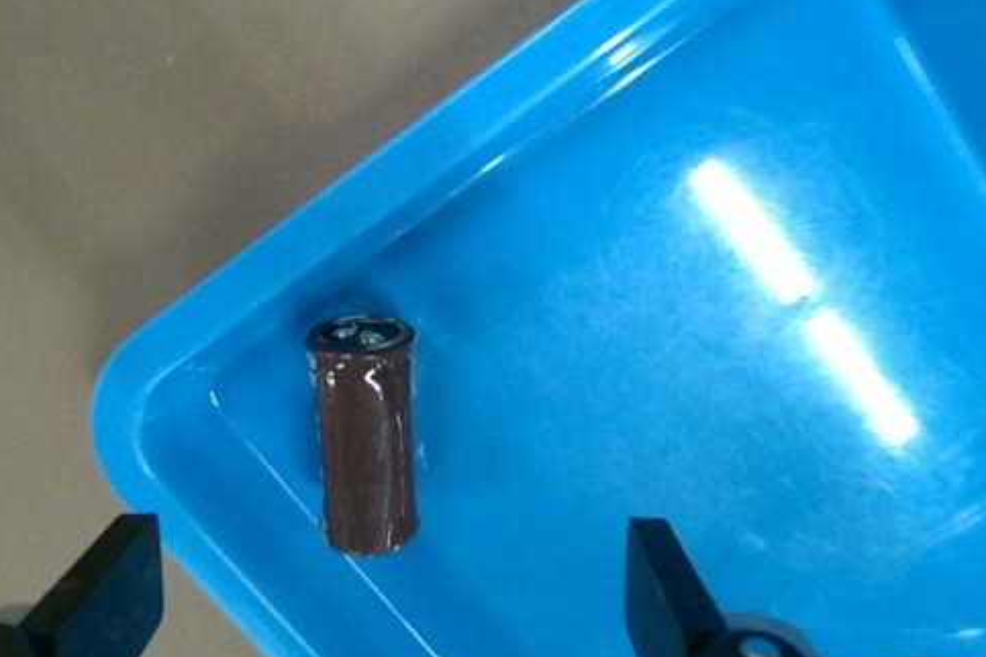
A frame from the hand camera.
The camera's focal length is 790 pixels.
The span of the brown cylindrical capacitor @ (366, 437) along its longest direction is 6.6 cm.
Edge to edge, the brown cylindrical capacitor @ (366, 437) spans 2.5 cm.
